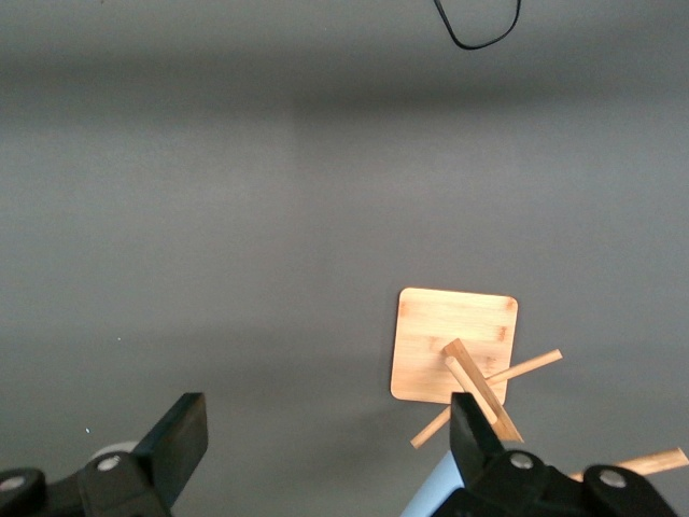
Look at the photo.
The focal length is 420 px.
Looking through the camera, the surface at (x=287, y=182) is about 58 cm away.
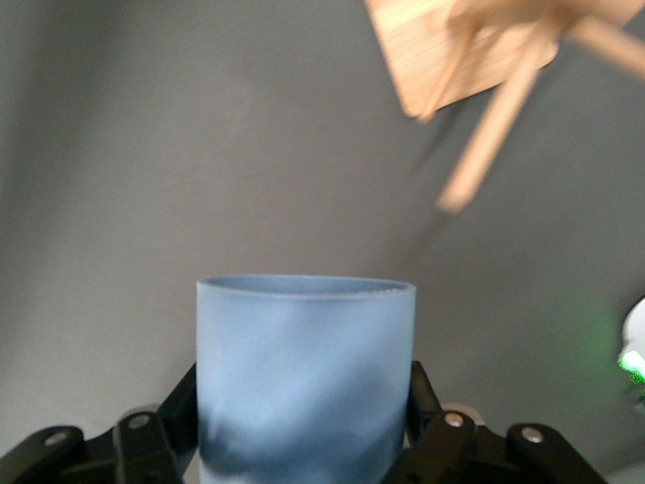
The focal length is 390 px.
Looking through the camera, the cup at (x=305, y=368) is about 13 cm away.
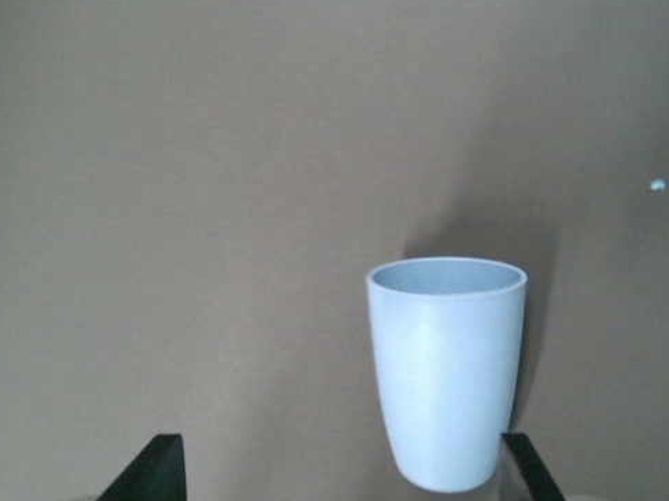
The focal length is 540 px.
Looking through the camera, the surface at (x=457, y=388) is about 25 cm away.
